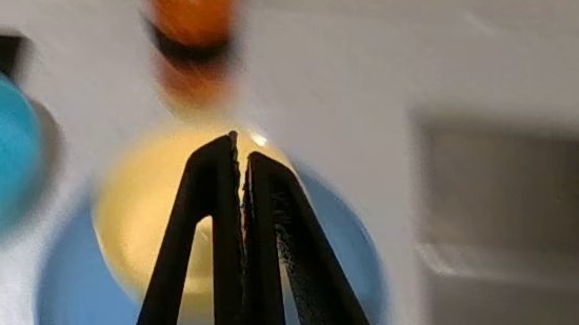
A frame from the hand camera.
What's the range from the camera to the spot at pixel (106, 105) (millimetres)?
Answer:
The camera is 480 millimetres from the spot at pixel (106, 105).
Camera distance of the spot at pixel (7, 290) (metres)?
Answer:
The camera is 0.387 metres from the spot at pixel (7, 290).
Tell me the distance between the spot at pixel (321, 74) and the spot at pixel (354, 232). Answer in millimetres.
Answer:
Estimated: 137 millimetres.
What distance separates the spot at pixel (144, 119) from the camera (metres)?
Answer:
The depth is 0.477 metres.
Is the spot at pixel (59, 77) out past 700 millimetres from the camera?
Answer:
No.
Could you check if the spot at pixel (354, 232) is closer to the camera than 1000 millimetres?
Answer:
Yes.
